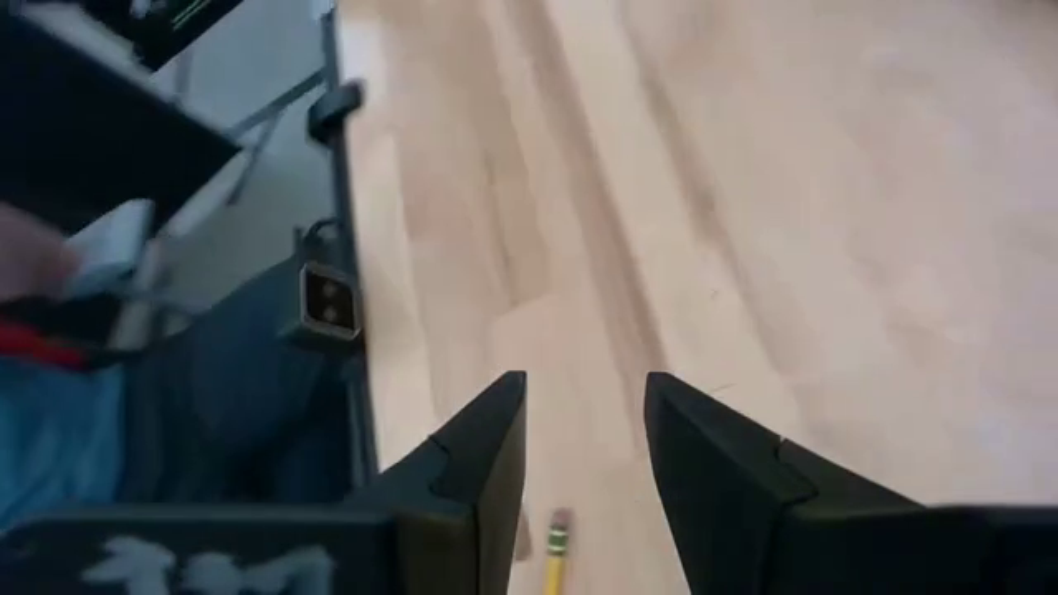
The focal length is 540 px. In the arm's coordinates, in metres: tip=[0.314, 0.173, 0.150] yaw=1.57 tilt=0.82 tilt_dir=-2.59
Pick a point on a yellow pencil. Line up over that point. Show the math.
Yellow pencil: pixel (559, 519)
Going straight down, the gripper lands at: (729, 435)
Offset right in the image ~ -0.085 m
Offset up in the image ~ -0.038 m
Image right, in the arm's axes = (cos(yaw), sin(yaw)) = (cos(1.57), sin(1.57)) = (0.001, 1.000)
Image up, in the arm's axes = (-sin(yaw), cos(yaw)) = (-1.000, 0.001)
Move = offset right * image right + offset up * image up = -0.085 * (0.001, 1.000) + (-0.038) * (-1.000, 0.001) = (0.038, -0.085) m
Goal = tip + move = (0.314, 0.173) + (0.038, -0.085) = (0.352, 0.088) m
Distance to move = sqrt(0.038**2 + (-0.085)**2) = 0.093 m
Lined up before the move (within 0.02 m)? 0.093 >= 0.02, so no
